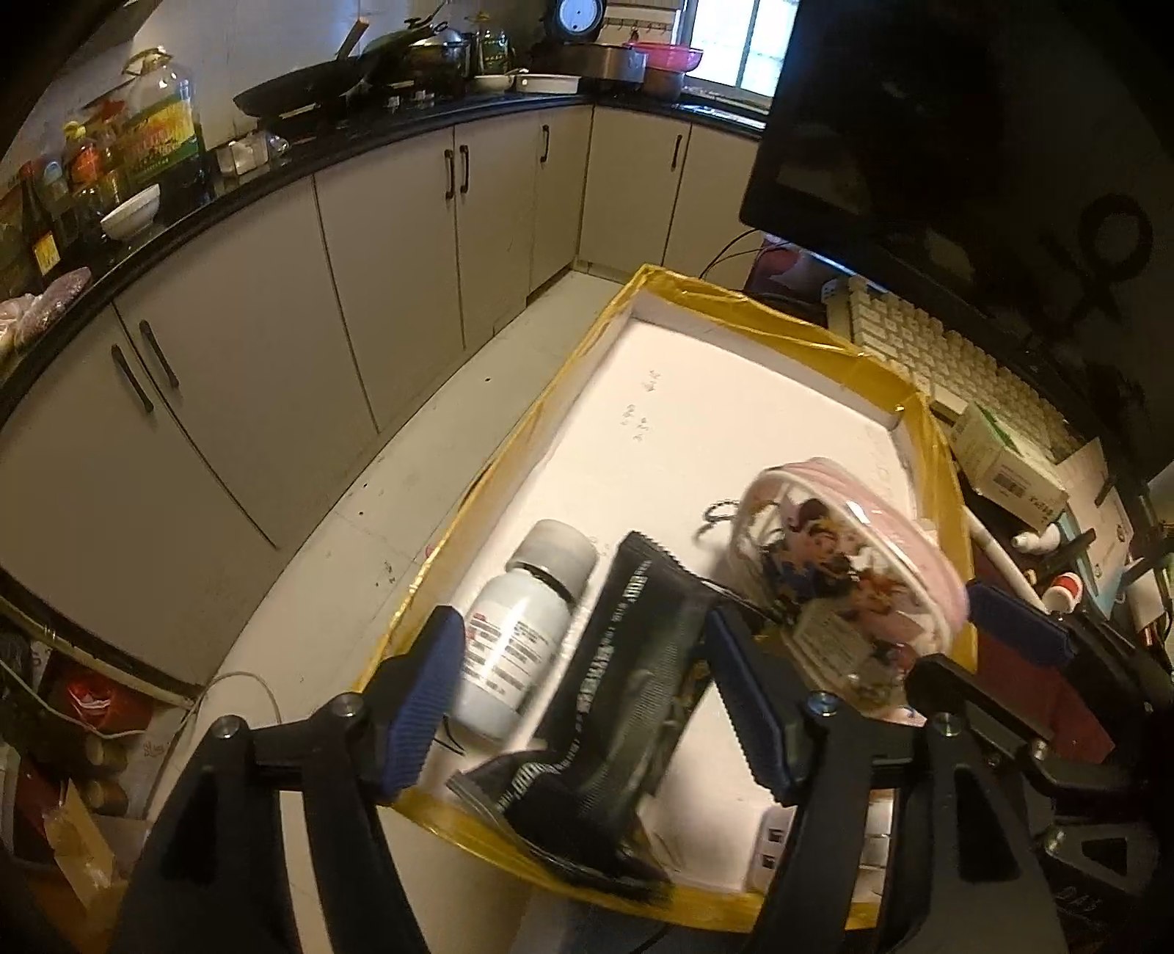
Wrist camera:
Input: Do you know how wide the white pill bottle at (515, 624) is? Tell me briefly.
Output: Maybe 3.2 cm.
Input: Can you tell how far the black foil packet at (637, 674) is from the camera? Tell me briefly.
Output: Estimated at 13.1 cm.
